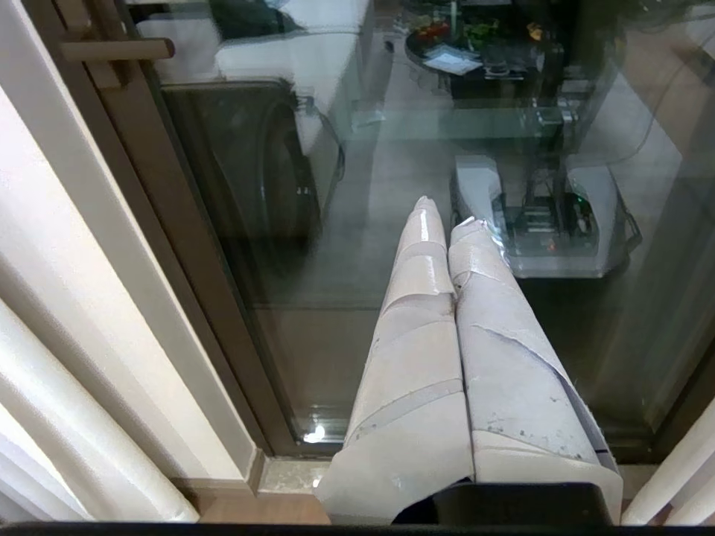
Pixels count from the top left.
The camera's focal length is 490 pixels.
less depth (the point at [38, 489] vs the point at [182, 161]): The point at [182, 161]
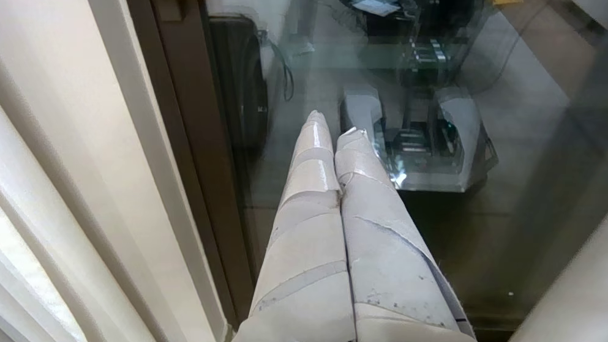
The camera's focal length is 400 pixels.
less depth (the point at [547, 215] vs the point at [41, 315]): The point at [41, 315]
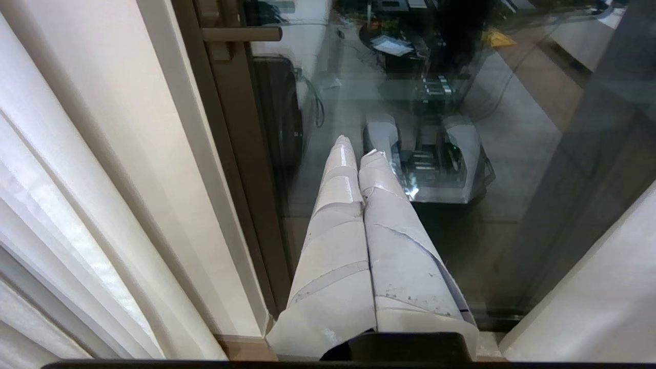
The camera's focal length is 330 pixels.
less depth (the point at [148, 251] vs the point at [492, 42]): The point at [492, 42]
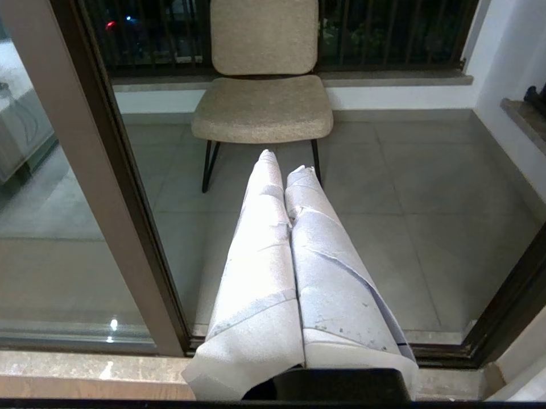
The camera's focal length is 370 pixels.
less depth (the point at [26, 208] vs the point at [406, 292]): The point at [26, 208]
